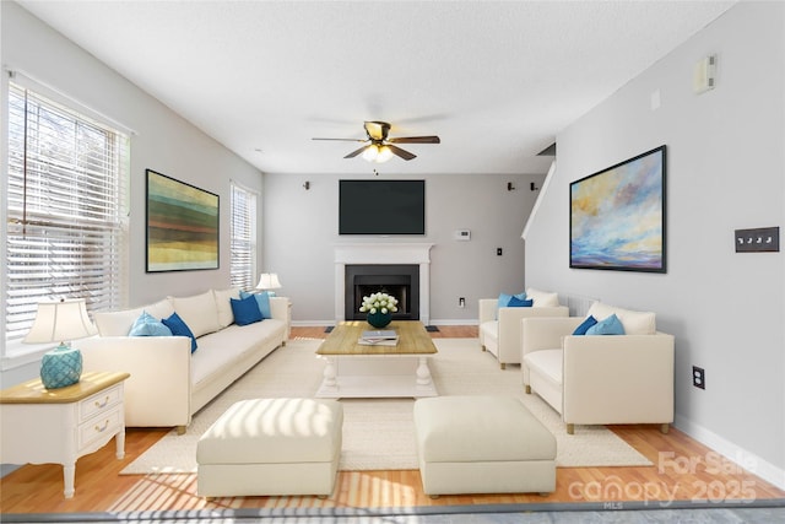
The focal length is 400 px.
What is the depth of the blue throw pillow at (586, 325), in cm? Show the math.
Edge pixels: (574, 335), (593, 316)
True span ≈ 22.5 cm
Span in the image = sqrt((593 - 574)^2 + (335 - 316)^2) = 27 px
Distance = focal length * true span / span in the image = 400 * 22.5 / 27 = 333.3 cm
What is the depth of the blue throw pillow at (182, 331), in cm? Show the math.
Edge pixels: (168, 316), (196, 349)
True span ≈ 35.8 cm
Span in the image = sqrt((196 - 168)^2 + (349 - 316)^2) = 43 px
Distance = focal length * true span / span in the image = 400 * 35.8 / 43 = 333.0 cm
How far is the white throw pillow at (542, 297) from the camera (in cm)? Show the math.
Edge pixels: (526, 296), (559, 302)
True span ≈ 37.9 cm
Span in the image = sqrt((559 - 526)^2 + (302 - 296)^2) = 34 px
Distance = focal length * true span / span in the image = 400 * 37.9 / 34 = 445.9 cm
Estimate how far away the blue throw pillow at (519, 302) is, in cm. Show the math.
Edge pixels: (508, 301), (533, 302)
True span ≈ 29.1 cm
Span in the image = sqrt((533 - 508)^2 + (302 - 301)^2) = 25 px
Distance = focal length * true span / span in the image = 400 * 29.1 / 25 = 465.6 cm
